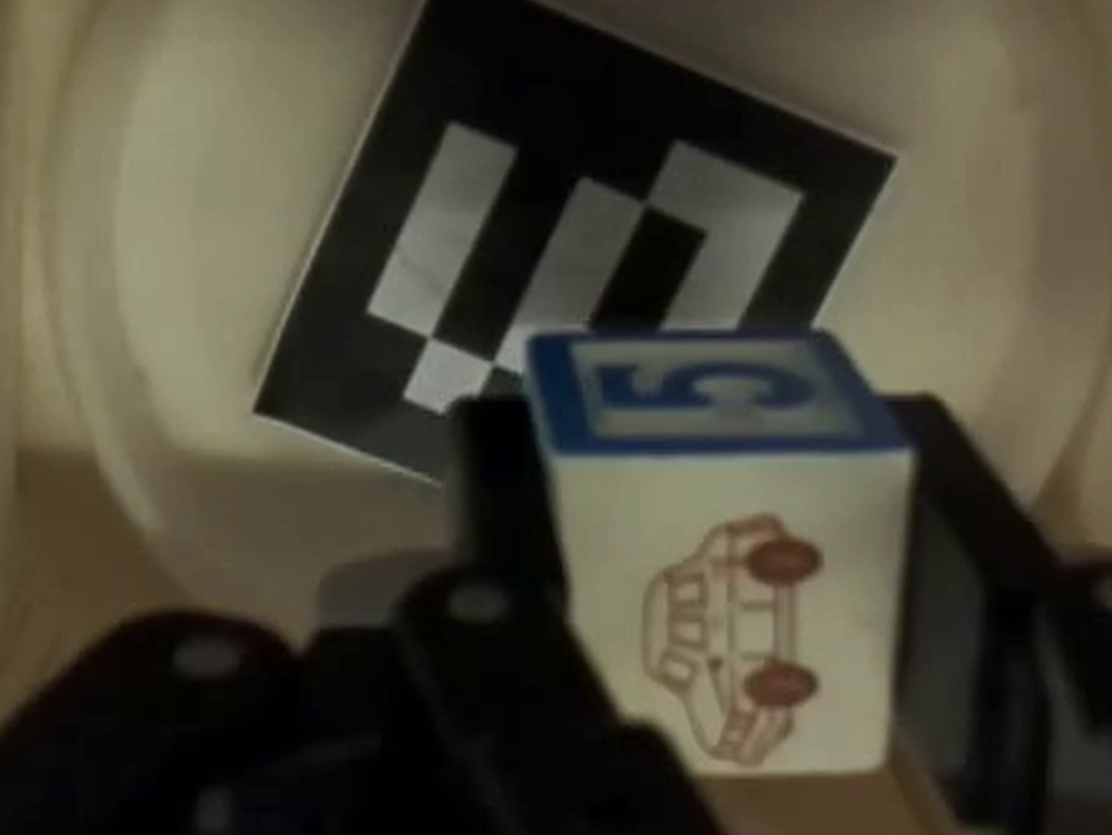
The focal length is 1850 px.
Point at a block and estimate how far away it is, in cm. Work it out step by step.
Location: (724, 452)
Edge pixels: (718, 332), (728, 774)
Size in pixels = sqrt((728 - 718)**2 + (774 - 332)**2) = 442 px
True size ~ 3.9 cm
Depth = focal length * true size / size in pixels = 1850 * 3.9 / 442 = 16.3 cm
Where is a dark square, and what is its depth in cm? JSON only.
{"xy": [591, 142], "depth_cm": 20.6}
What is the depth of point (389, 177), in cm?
20.6
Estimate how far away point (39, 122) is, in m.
0.200
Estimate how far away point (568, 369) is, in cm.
16.7
